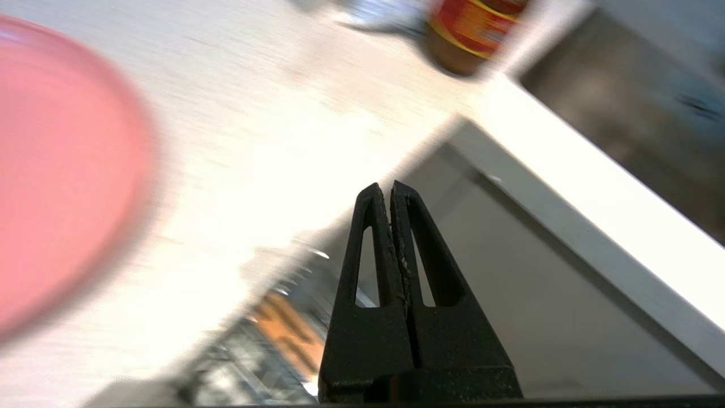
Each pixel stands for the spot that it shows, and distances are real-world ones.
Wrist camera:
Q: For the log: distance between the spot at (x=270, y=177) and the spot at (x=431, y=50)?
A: 0.207 m
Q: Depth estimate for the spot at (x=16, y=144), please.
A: 0.212 m
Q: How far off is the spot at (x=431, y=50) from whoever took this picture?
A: 0.351 m
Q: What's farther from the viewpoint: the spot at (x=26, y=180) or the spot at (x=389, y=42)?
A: The spot at (x=389, y=42)
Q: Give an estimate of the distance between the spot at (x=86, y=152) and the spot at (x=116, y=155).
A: 0.016 m
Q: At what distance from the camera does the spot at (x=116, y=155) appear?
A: 0.225 m
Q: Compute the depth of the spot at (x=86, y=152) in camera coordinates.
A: 0.221 m
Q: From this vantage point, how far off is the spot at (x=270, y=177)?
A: 0.252 m
